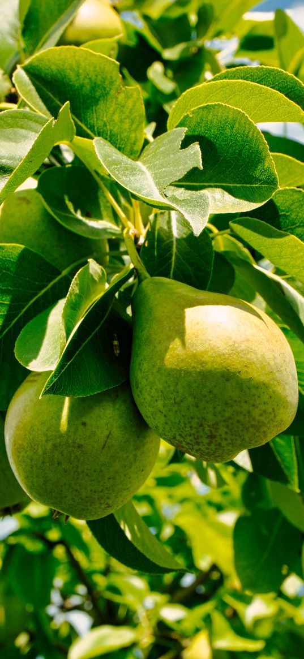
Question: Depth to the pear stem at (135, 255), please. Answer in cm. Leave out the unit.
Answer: 46.1

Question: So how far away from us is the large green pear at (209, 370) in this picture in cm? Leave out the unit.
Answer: 38.3

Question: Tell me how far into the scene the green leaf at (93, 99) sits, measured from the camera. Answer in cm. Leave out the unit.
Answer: 45.7

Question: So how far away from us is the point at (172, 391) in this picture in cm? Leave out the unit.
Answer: 38.9

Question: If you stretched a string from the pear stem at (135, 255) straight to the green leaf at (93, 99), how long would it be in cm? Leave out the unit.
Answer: 8.0

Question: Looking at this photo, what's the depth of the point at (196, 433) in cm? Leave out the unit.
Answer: 39.0

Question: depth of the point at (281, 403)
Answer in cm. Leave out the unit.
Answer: 39.6

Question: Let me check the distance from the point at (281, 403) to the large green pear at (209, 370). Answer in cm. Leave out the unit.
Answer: 3.7

